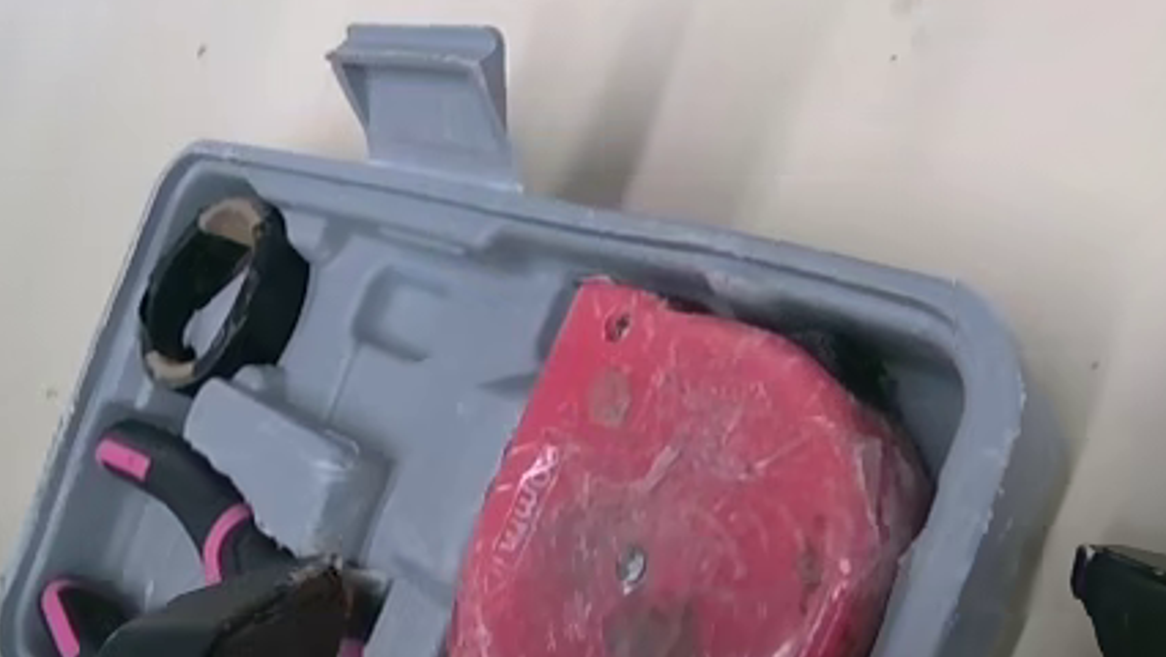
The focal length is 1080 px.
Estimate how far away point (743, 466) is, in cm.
11.8
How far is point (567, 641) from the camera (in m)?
0.129
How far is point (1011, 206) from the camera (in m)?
0.119
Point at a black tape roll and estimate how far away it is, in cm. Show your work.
Pixel: (236, 236)
Edge pixels: (179, 391), (271, 207)
Size in pixels = sqrt((271 - 179)^2 + (391 - 207)^2) = 206 px
Actual size ≈ 4.1 cm
Distance = focal length * actual size / size in pixels = 1080 * 4.1 / 206 = 21.5 cm
